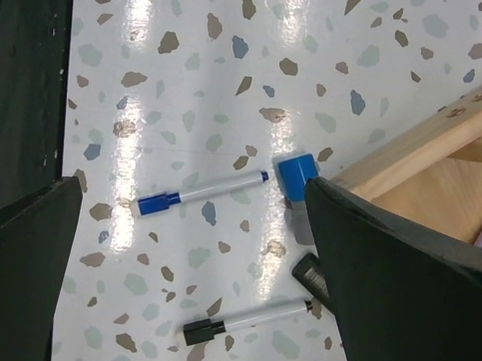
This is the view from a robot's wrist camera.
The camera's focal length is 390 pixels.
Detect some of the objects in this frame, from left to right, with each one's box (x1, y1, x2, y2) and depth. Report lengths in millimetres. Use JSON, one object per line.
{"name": "blue marker", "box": [130, 171, 269, 216], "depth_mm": 309}
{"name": "black marker", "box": [176, 299, 312, 346], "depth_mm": 310}

